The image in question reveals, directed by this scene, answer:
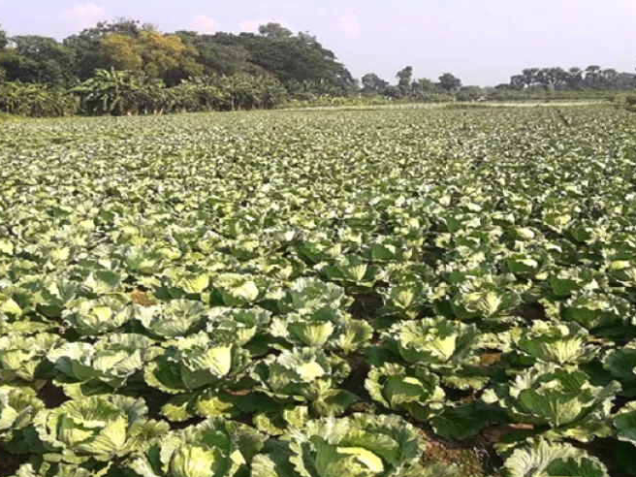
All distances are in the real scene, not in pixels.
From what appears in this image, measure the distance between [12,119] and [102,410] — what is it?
1890 inches

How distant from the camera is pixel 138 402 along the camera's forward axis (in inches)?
116

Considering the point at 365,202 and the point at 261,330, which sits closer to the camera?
the point at 261,330

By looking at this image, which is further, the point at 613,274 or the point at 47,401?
the point at 613,274

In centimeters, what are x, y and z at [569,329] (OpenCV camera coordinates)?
(174, 63, 392)

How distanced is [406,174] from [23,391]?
11.5 m

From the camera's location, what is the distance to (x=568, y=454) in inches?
102

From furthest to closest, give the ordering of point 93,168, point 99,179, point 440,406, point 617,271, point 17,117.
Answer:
point 17,117
point 93,168
point 99,179
point 617,271
point 440,406

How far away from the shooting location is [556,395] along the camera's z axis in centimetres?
298

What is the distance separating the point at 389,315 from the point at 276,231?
2657mm

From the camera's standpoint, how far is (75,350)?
347 centimetres

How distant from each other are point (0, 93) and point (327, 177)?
44.1 meters

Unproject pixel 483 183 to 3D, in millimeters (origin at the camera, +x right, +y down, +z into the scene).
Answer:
(3518, -1178, 11897)

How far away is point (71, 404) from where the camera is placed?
2838mm

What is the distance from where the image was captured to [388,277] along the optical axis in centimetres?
546

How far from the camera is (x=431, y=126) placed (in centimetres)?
3163

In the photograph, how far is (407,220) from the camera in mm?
7787

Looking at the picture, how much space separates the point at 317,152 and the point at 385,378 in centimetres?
1569

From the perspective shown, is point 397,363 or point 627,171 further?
point 627,171

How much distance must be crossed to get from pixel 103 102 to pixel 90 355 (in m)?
56.2

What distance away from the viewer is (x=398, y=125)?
108 ft

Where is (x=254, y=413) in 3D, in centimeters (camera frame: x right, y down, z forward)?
(-42, 115, 350)

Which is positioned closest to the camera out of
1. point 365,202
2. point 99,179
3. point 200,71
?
point 365,202
